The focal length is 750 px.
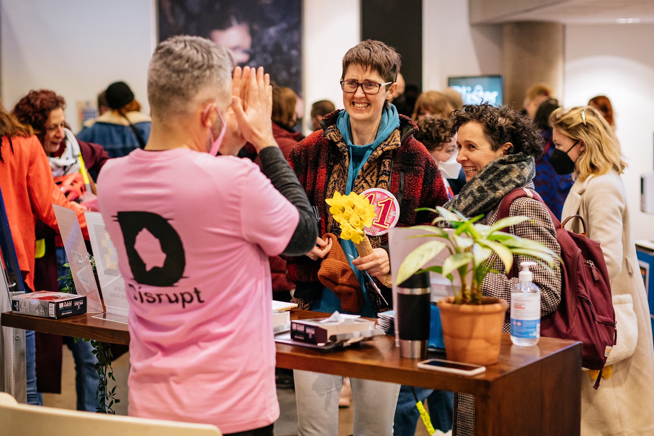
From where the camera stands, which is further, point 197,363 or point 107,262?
point 107,262

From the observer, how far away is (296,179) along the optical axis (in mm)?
1632

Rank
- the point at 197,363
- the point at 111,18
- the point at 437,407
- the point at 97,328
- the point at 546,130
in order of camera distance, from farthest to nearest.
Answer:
the point at 111,18 > the point at 546,130 > the point at 437,407 > the point at 97,328 > the point at 197,363

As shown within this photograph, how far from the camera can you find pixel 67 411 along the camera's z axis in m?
1.37

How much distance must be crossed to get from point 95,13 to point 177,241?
681 centimetres

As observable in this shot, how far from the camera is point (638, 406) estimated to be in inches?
114

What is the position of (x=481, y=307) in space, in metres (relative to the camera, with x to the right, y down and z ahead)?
(0.34, 0.20, 1.66)

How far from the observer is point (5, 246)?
8.10 feet

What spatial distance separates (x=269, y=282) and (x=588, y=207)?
78.2 inches

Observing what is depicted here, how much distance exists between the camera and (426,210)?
8.23 ft

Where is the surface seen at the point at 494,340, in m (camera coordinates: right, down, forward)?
(0.38, 0.28, 1.70)

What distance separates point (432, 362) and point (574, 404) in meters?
0.49

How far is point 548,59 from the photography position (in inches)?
321

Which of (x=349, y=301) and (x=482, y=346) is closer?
(x=482, y=346)

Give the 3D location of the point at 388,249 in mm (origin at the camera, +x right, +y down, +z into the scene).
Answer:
(186, 96, 2265)

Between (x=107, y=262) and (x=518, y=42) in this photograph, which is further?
(x=518, y=42)

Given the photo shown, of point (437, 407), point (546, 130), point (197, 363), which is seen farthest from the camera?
point (546, 130)

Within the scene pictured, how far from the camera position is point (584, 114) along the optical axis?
3.34m

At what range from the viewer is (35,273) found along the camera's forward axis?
3.65 metres

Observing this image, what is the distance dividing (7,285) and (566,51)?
7.34 metres

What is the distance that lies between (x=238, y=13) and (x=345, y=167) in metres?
5.83

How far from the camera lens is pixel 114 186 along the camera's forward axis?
150 cm

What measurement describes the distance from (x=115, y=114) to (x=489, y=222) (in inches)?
140
